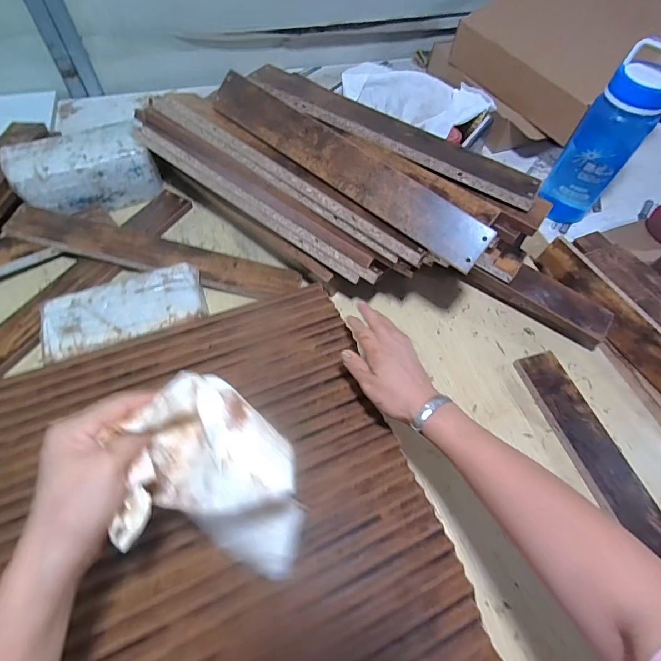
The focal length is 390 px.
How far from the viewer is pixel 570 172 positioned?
2.388 ft

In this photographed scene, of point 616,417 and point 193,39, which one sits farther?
point 193,39

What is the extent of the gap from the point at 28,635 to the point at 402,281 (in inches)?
22.63

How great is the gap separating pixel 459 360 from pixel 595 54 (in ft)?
2.294

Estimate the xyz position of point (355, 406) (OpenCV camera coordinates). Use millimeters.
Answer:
(30, 93, 482)

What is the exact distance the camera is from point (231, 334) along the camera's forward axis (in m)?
0.528

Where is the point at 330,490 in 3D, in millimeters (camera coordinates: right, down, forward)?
(0, 175, 428)

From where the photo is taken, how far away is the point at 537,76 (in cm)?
81.8

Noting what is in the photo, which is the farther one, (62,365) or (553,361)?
(553,361)

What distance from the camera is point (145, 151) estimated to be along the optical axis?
66.5 centimetres

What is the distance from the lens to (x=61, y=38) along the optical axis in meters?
0.820

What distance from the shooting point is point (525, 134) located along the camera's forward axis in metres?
0.844

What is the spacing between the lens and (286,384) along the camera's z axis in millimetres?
492

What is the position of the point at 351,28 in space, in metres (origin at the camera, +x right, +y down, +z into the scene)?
(0.054, -0.788, 1.021)

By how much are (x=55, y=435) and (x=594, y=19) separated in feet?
3.667

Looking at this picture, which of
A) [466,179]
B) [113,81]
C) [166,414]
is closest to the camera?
[166,414]

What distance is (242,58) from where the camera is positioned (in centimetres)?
97.5

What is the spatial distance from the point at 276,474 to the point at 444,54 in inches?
42.95

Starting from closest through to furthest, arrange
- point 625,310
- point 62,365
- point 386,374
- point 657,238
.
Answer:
point 386,374
point 62,365
point 625,310
point 657,238

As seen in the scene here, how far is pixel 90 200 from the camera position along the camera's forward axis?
26.70 inches

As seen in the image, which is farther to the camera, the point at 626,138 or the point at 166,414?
the point at 626,138

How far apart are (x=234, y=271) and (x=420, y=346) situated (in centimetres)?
32.0

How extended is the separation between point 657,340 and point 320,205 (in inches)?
21.27
